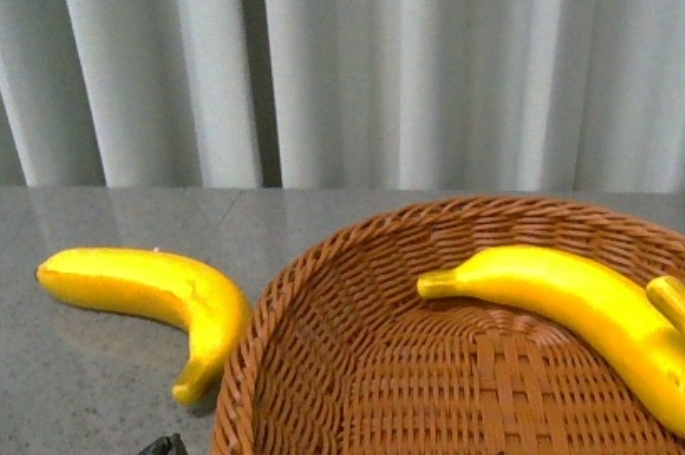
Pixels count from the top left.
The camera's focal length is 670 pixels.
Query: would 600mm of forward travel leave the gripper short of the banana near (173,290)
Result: nope
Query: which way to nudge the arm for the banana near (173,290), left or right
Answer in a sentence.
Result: I'd say left.
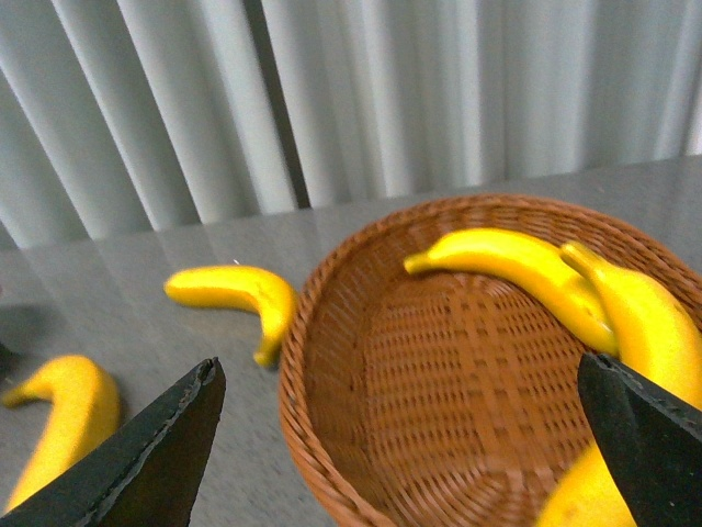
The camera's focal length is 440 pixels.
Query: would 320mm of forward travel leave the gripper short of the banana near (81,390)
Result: nope
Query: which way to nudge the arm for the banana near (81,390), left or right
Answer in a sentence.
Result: I'd say left.
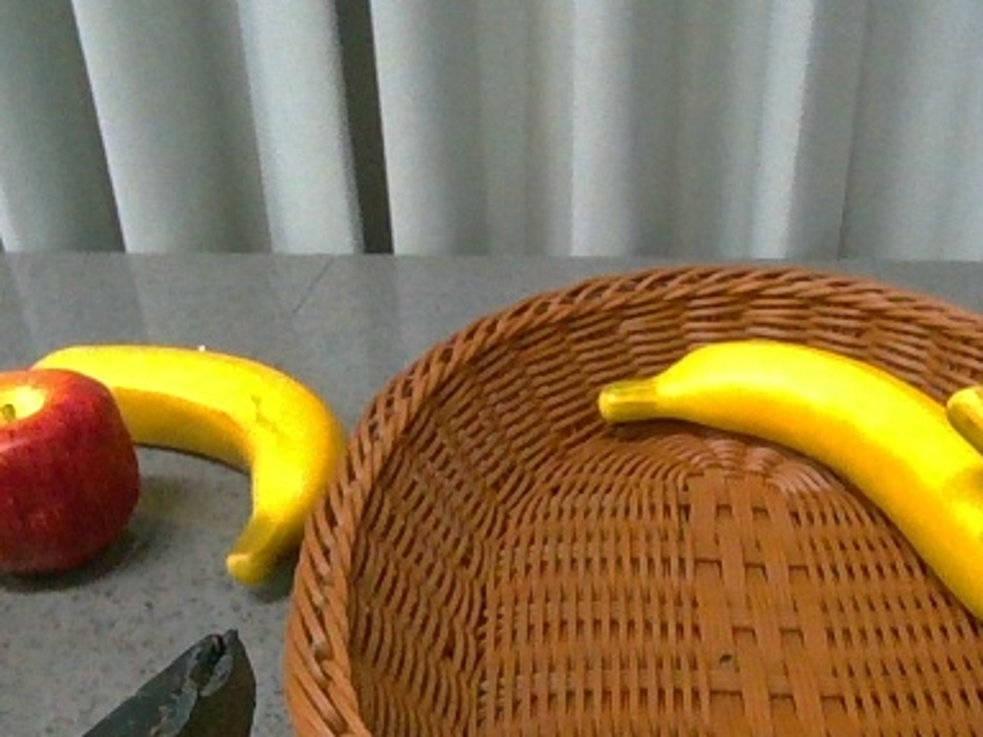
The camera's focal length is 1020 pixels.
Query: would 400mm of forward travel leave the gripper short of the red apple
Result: nope
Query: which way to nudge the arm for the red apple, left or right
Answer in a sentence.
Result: I'd say left.
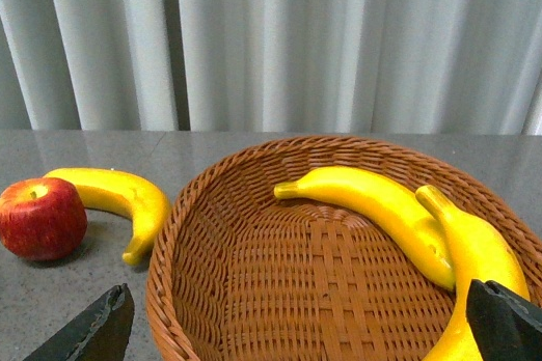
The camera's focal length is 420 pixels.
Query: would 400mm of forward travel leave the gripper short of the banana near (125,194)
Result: nope
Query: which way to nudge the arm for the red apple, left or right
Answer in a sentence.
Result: I'd say left.
